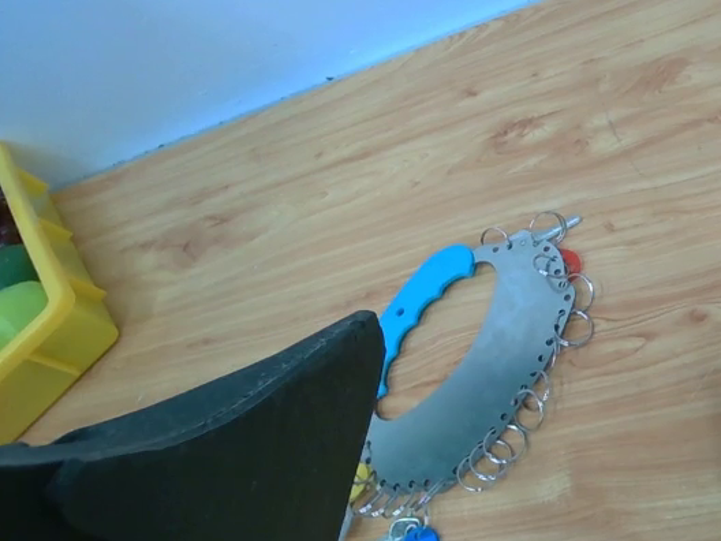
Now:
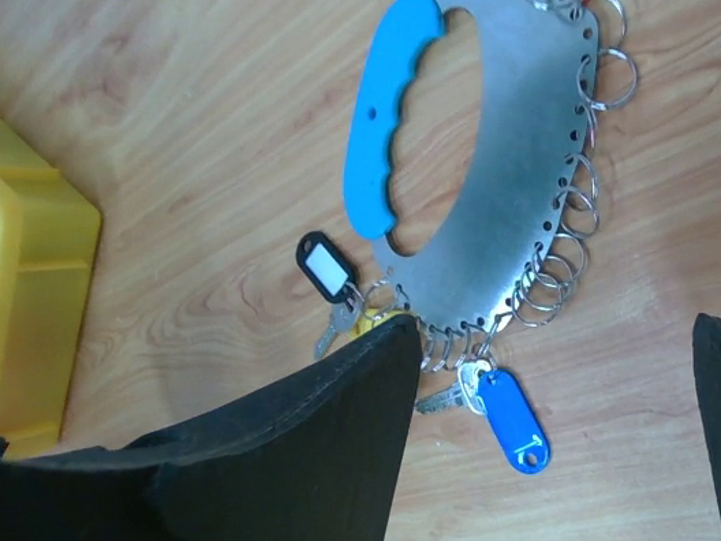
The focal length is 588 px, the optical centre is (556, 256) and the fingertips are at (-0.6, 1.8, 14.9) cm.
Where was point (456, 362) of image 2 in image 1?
[394, 512]
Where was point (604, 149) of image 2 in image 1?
[558, 373]
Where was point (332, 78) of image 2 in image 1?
[378, 284]
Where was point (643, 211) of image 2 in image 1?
[575, 420]
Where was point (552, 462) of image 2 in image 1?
out of view
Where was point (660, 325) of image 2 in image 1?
[568, 509]
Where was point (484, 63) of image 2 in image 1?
[492, 299]
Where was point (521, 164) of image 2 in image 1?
[497, 370]
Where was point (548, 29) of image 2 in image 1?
[542, 289]
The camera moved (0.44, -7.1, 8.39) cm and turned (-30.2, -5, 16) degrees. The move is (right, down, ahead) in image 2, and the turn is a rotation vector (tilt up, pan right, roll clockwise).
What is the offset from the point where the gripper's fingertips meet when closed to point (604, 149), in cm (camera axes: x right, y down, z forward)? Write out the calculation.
Same point in image 1: (558, 373)
Lens distortion: small
Without the rotation = (558, 373) rotated by (30.2, 5, -16) degrees = (599, 45)
Parallax in y = 45 - 149 = -104 px
Pixels from centre = 45 - 256 = -211 px
Depth = (focal length * move down - pixels from centre * move ahead) / parallax = (588 * (-7.1) - (-211) * 8.39) / (-104) = (-4174.8 - (-1770.29)) / (-104) = -2404.51 / (-104) = 23.1 cm
Right of the camera = (x - centre x) * depth / focal length = (604 - 556) * 23.1 / 588 = 1.9 cm
Down from the camera = (y - centre y) * depth / focal length = (149 - 256) * 23.1 / 588 = -4.2 cm
From the fingertips = (right, down, depth) - fingertips = (1.9, -4.2, 23.1) - (-0.6, 1.8, 14.9) = (2.5, -6.0, 8.2) cm
Would closing now pinch that exact spot? no
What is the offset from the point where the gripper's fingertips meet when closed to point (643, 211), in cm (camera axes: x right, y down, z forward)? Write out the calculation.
Same point in image 1: (575, 420)
Lens distortion: small
Without the rotation = (575, 420) rotated by (30.2, 5, -16) degrees = (628, 87)
Parallax in y = 87 - 211 = -124 px
Pixels from centre = 87 - 256 = -169 px
Depth = (focal length * move down - pixels from centre * move ahead) / parallax = (588 * (-7.1) - (-169) * 8.39) / (-124) = (-4174.8 - (-1417.91)) / (-124) = -2756.89 / (-124) = 22.2 cm
Right of the camera = (x - centre x) * depth / focal length = (643 - 556) * 22.2 / 588 = 3.3 cm
Down from the camera = (y - centre y) * depth / focal length = (211 - 256) * 22.2 / 588 = -1.7 cm
From the fingertips = (right, down, depth) - fingertips = (3.3, -1.7, 22.2) - (-0.6, 1.8, 14.9) = (3.9, -3.5, 7.3) cm
Would closing now pinch that exact spot? no
